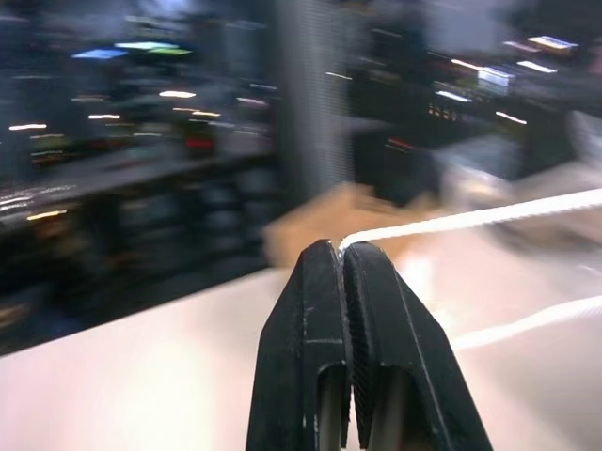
**Question:** So how far away from us is the spot at pixel <285, 326> in this picture?
**Answer:** ~2.7 inches

**Question:** Which one is closer up, the spot at pixel <318, 28> or the spot at pixel <308, 292>?
**Answer:** the spot at pixel <308, 292>

**Question:** Distance of the spot at pixel <376, 277> from the lens?
**Answer:** ~3.0 inches

**Question:** How far is the spot at pixel <318, 28> to the spot at pixel <376, 277>?
**Answer:** ~33.6 inches

**Question:** What's the distance to the spot at pixel <308, 49> from the camera position?
**Answer:** ~31.9 inches

**Question:** The spot at pixel <308, 292> and the spot at pixel <308, 49>: distance?
**Answer:** ~33.1 inches

